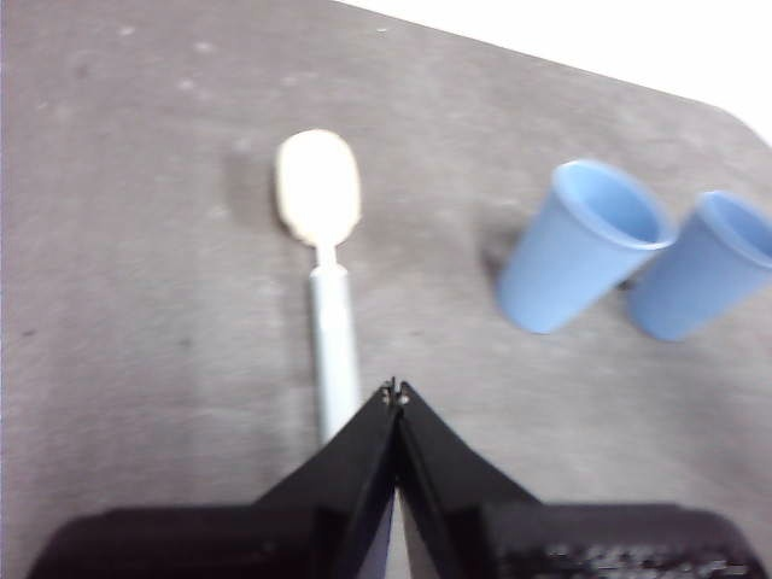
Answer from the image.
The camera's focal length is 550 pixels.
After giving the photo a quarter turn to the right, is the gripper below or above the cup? above
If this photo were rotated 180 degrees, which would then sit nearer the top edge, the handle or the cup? the handle
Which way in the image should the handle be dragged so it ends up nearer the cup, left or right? right
